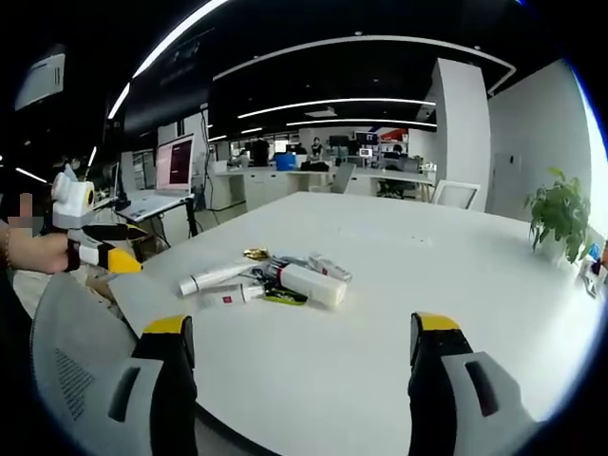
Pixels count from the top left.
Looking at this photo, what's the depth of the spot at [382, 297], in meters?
0.333
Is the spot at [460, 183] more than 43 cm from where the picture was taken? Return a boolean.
True
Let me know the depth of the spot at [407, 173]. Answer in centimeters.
286.2
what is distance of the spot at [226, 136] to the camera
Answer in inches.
195.6
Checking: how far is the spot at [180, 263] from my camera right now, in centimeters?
47.0
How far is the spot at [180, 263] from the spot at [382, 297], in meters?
0.500
